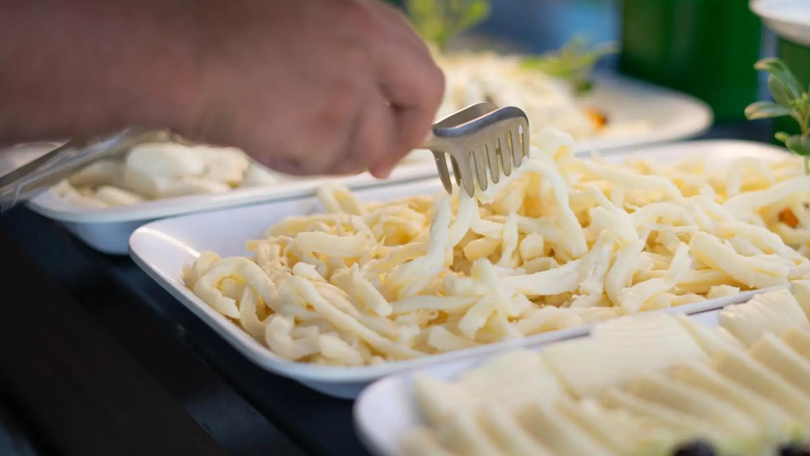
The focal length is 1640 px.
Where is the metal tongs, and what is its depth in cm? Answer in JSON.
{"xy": [479, 144], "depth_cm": 79.1}
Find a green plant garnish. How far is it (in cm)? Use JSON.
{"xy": [807, 108], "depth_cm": 91.9}
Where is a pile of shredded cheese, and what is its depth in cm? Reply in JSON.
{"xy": [525, 253], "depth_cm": 81.8}
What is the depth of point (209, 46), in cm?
67.7
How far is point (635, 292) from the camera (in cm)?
78.0
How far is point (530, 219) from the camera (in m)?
0.830
